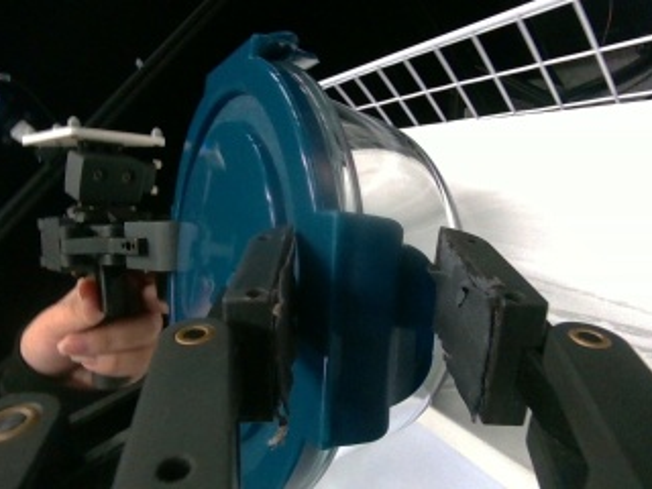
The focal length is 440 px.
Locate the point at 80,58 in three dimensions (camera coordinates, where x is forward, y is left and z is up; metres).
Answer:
(1.030, 0.579, 0.440)

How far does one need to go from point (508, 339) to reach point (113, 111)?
1.209 metres

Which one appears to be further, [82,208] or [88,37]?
[88,37]

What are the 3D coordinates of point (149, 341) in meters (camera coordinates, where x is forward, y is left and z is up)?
(0.285, 0.114, -0.063)

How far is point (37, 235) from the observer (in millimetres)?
1033

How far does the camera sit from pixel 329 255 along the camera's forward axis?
0.280 feet

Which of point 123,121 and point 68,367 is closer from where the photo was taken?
point 68,367

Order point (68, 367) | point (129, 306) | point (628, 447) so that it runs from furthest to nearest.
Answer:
point (68, 367) → point (129, 306) → point (628, 447)

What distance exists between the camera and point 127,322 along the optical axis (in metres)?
0.274

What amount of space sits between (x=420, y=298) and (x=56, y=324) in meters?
0.262

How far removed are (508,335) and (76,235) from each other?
234mm

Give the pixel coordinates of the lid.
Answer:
(237, 143)

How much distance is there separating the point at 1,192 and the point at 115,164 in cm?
96.8

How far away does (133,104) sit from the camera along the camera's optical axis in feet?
3.648

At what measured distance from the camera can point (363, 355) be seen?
88mm

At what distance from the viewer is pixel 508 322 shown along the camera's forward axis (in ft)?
0.228

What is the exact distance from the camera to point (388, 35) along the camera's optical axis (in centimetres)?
142.7

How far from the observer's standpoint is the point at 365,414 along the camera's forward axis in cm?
9.0
